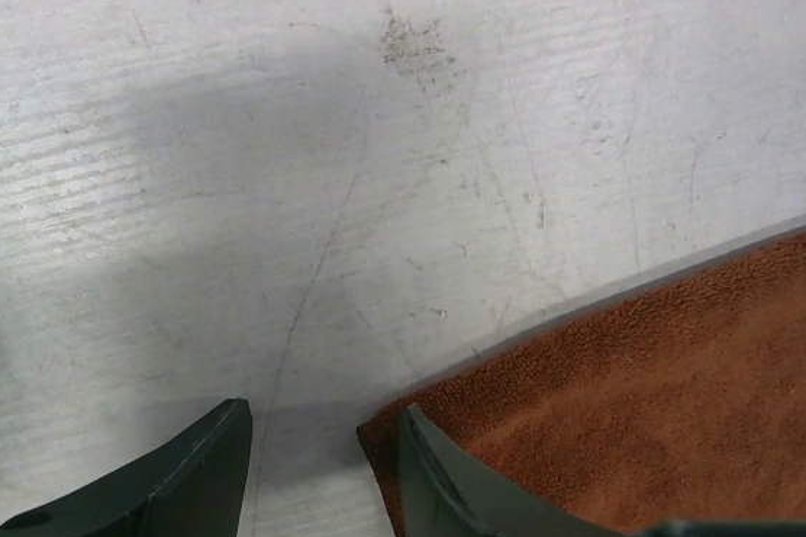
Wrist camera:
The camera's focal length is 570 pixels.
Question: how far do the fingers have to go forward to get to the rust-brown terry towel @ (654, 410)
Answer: 2.1 centimetres.

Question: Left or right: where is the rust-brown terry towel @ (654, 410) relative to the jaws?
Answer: Right.

